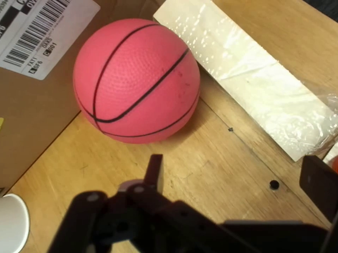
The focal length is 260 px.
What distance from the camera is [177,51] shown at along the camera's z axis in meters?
0.207

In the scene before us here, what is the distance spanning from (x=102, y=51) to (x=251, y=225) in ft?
0.531

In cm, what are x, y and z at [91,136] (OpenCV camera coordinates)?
(-10.4, 1.4, 35.7)

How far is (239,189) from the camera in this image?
25.6 centimetres

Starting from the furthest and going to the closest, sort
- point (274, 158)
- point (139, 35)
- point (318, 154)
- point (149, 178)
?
1. point (274, 158)
2. point (318, 154)
3. point (139, 35)
4. point (149, 178)

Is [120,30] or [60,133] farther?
[60,133]

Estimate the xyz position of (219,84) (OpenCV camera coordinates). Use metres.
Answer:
(0.055, -0.046, 0.284)

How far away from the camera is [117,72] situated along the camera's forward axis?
0.634 ft

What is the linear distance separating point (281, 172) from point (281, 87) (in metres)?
0.081

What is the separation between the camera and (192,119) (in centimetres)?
29.2

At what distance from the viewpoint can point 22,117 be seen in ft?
1.036

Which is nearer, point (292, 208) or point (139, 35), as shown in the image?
point (139, 35)

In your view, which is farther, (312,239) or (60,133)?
(60,133)

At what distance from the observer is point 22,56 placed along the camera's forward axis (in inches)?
10.11

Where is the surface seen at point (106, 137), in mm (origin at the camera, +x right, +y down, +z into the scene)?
(-81, 15, 345)

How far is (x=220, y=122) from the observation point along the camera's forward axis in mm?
276

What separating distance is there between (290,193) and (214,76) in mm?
134

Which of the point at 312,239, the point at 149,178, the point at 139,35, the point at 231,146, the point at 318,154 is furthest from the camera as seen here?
the point at 231,146

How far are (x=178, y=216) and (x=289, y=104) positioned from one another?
180 mm

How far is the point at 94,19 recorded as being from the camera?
27.2 centimetres

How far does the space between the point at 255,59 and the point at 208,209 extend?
15.8cm

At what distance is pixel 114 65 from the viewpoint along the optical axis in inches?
7.62

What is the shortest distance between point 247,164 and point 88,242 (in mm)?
200
